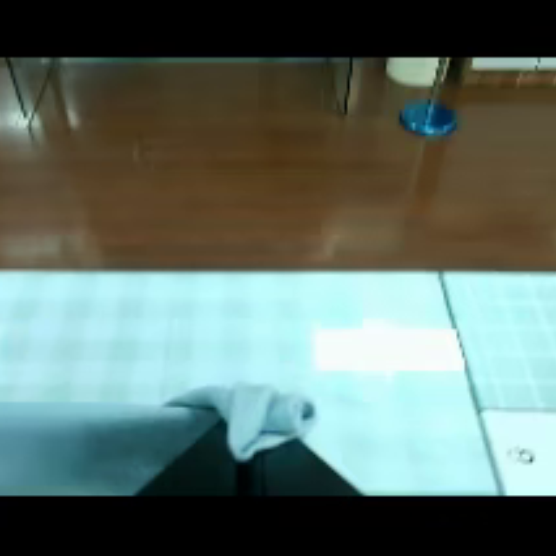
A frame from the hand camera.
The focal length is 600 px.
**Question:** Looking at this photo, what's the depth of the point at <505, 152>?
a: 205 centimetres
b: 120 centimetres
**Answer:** b: 120 centimetres

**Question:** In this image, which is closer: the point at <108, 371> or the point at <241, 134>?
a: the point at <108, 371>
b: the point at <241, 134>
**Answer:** a: the point at <108, 371>

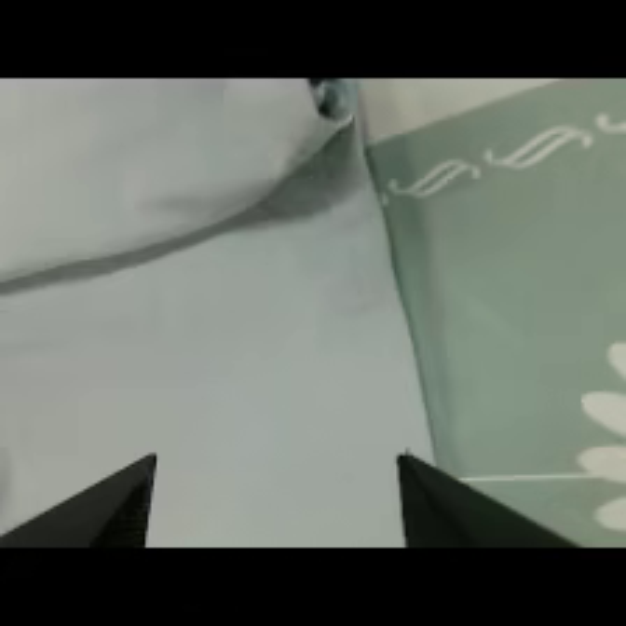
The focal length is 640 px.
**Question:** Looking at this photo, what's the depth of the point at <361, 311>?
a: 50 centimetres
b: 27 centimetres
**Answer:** b: 27 centimetres

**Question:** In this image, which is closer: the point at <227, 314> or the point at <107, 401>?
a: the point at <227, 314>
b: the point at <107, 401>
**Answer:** a: the point at <227, 314>

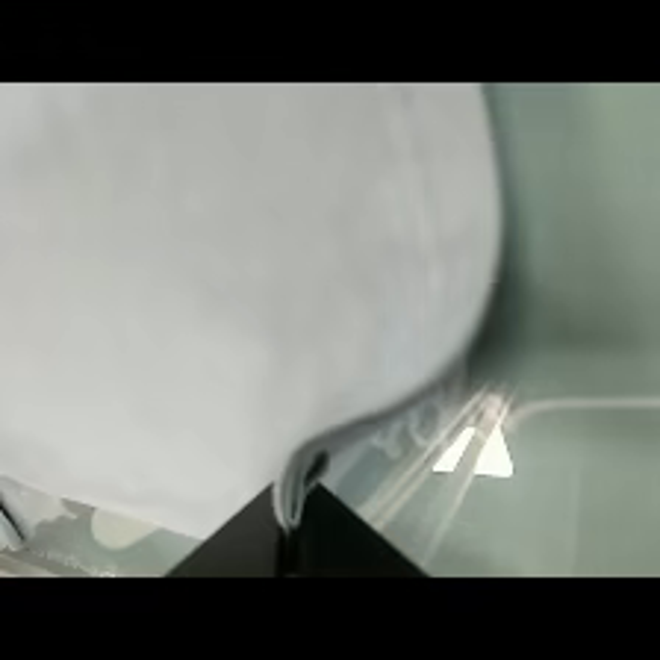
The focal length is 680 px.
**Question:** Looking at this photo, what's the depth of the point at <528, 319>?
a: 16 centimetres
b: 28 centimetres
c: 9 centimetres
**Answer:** a: 16 centimetres

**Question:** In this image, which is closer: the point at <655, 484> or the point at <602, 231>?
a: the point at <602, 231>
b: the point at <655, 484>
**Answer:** a: the point at <602, 231>

